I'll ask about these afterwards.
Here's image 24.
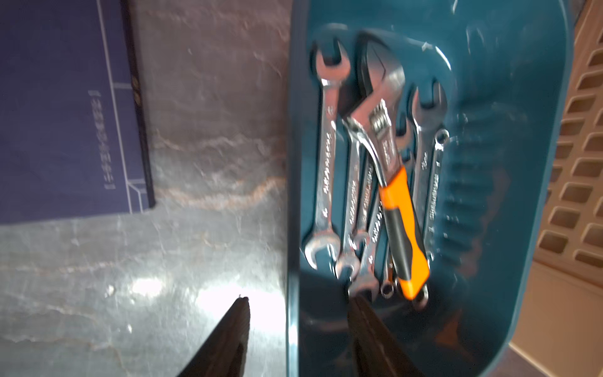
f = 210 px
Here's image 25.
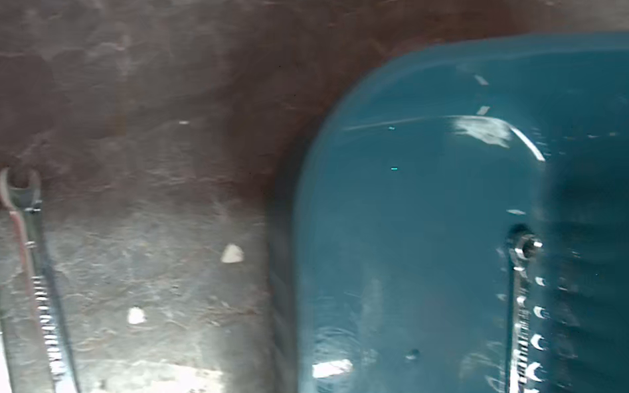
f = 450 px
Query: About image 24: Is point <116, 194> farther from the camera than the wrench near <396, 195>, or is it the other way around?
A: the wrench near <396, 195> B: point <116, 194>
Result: A
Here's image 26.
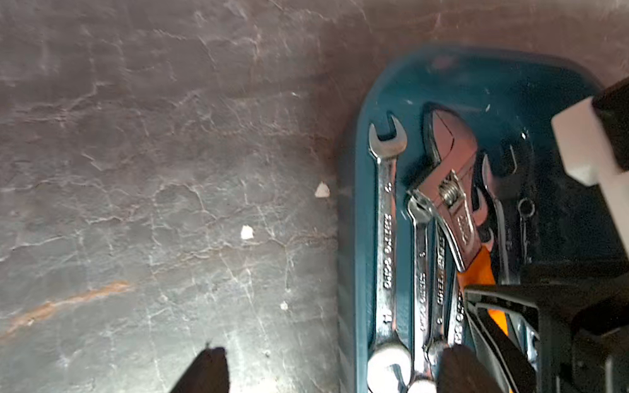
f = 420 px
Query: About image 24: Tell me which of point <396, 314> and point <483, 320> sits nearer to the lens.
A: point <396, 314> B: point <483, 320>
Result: B
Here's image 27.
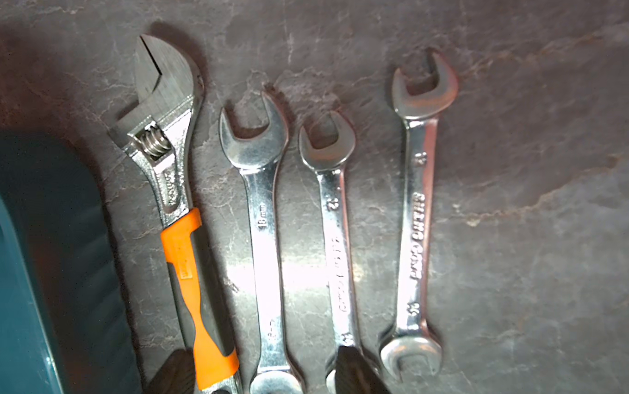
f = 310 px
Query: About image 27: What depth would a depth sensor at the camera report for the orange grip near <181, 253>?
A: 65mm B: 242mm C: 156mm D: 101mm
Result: C
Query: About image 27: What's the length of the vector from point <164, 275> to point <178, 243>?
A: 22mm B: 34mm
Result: B
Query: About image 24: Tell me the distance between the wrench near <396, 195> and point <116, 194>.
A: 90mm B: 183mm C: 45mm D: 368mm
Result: B
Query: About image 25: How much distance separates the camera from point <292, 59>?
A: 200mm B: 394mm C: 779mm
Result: A
